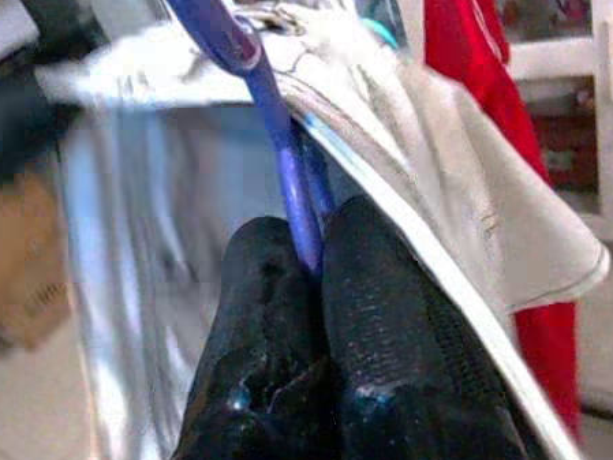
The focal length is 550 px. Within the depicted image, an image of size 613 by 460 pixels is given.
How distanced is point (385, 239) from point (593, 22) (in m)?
0.841

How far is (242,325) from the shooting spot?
0.214 feet

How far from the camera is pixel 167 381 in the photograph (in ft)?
0.529

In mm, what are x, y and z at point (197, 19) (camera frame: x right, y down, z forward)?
(-13, -25, 64)

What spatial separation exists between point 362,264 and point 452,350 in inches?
0.60

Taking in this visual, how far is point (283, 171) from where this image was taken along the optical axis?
85 millimetres

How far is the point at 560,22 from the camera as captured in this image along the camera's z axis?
794 millimetres

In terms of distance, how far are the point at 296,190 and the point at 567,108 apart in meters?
0.918

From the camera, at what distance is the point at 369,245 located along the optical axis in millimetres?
73

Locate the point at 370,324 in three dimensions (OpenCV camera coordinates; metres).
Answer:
(0.007, 0.010, 0.062)

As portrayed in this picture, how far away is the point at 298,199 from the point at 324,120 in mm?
14

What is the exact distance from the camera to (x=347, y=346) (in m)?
0.061

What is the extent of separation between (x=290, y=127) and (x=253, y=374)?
1.56 inches

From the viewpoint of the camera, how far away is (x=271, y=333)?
6.4 cm

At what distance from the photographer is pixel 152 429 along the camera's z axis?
163mm

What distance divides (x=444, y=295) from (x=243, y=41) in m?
0.041

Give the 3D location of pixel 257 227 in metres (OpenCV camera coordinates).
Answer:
(-0.007, 0.000, 0.084)

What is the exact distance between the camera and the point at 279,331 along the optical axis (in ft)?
0.211
